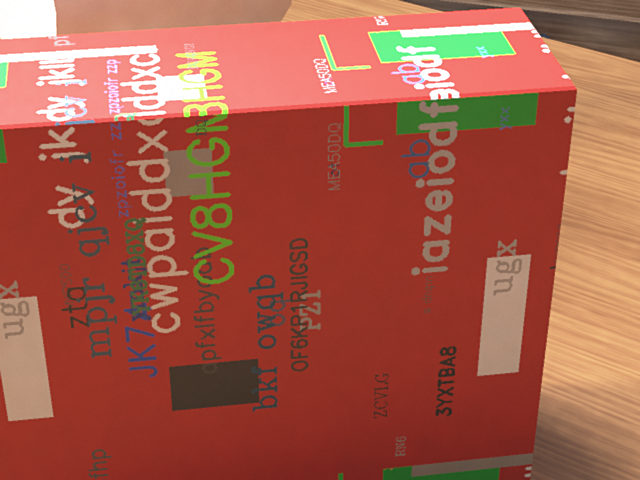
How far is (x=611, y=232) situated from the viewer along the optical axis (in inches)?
23.48

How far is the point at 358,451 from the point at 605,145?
0.284 meters

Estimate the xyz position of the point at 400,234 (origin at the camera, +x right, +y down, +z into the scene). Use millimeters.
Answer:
(24, -2, 394)

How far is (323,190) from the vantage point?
1.251 feet

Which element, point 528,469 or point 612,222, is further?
point 612,222

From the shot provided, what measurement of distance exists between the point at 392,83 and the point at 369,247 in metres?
0.050

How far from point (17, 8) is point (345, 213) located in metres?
0.276

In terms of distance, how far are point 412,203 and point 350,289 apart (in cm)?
3.4

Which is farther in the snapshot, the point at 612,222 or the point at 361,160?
the point at 612,222

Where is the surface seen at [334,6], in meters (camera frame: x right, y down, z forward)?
(0.009, -0.141, 0.807)

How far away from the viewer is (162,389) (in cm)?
41.2

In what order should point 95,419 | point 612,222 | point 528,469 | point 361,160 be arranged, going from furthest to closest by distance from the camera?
point 612,222 > point 528,469 > point 95,419 > point 361,160

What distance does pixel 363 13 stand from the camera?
2.618 feet

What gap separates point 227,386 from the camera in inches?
16.33

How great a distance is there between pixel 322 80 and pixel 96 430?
0.433 feet

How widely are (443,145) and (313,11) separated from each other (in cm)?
43.7

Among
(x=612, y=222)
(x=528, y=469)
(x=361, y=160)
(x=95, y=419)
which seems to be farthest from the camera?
(x=612, y=222)

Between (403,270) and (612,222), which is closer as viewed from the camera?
(403,270)

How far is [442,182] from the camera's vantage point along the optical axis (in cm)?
38.6

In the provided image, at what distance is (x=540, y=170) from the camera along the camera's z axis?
389 millimetres

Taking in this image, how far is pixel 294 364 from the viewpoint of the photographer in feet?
1.359

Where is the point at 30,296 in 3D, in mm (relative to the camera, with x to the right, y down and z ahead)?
(-84, 16, 386)

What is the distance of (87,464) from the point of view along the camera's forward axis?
0.423 m
